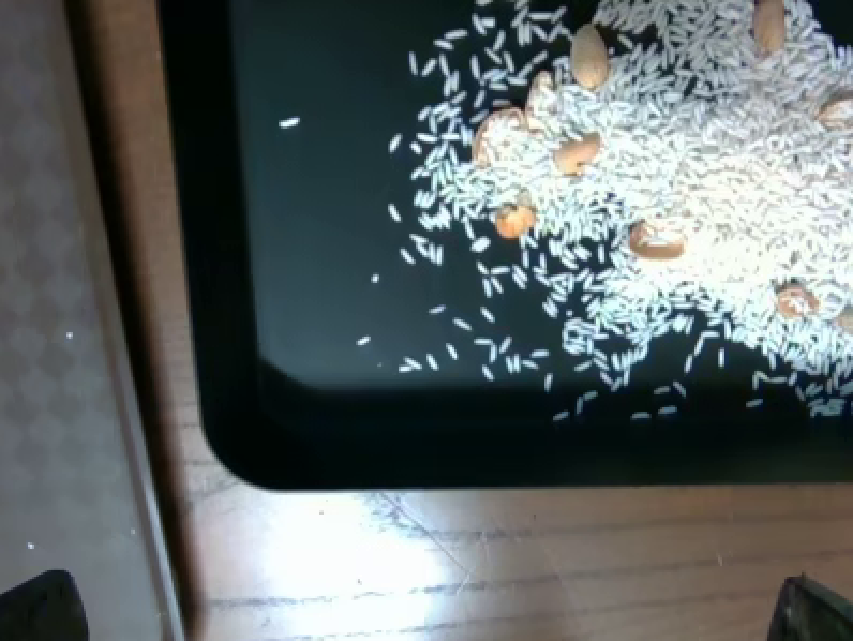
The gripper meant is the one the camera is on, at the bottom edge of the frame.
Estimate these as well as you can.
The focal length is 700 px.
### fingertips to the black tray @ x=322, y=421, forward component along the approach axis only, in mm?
approximately 161 millimeters

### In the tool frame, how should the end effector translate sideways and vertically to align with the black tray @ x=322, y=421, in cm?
left: 3.7 centimeters and down: 5.1 centimeters

